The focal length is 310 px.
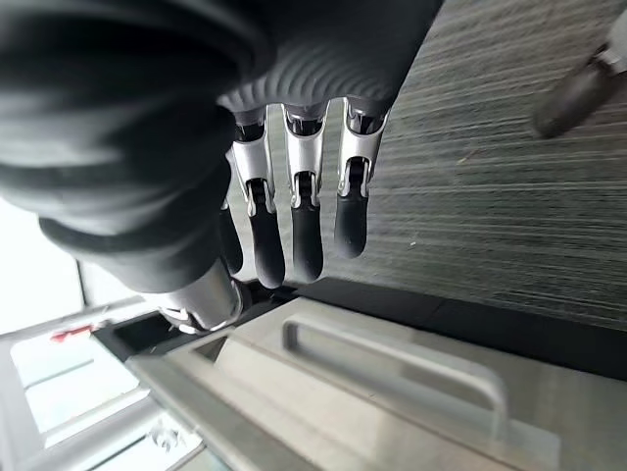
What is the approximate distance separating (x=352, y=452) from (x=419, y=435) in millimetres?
40

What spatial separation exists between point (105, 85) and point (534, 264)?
716 millimetres

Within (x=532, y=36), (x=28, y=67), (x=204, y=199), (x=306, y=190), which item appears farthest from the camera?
(x=532, y=36)

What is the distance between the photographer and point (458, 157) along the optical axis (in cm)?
64.9

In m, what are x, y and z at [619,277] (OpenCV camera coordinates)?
(0.527, 0.042, 0.501)

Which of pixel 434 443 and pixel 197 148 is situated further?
pixel 434 443

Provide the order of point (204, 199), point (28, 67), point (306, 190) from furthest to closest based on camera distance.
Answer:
1. point (306, 190)
2. point (204, 199)
3. point (28, 67)

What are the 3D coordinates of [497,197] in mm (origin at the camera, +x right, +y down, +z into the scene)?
(391, -105, 610)

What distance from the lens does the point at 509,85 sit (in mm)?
576

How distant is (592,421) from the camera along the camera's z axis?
0.570 ft

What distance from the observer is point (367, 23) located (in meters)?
0.063

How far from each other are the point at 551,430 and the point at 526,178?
0.550 meters

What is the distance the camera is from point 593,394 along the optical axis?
0.647ft

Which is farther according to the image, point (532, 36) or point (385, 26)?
point (532, 36)

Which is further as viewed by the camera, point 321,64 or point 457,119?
point 457,119

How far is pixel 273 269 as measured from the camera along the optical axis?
169 mm

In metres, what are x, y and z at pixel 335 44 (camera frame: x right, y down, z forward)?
(0.008, -0.042, 0.064)

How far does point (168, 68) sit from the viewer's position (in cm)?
4.4

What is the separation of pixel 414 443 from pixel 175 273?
154mm

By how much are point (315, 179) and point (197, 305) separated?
89 millimetres

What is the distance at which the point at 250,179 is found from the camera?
15.2 centimetres

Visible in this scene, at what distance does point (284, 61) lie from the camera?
0.204ft

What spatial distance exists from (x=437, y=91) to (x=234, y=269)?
70.3cm
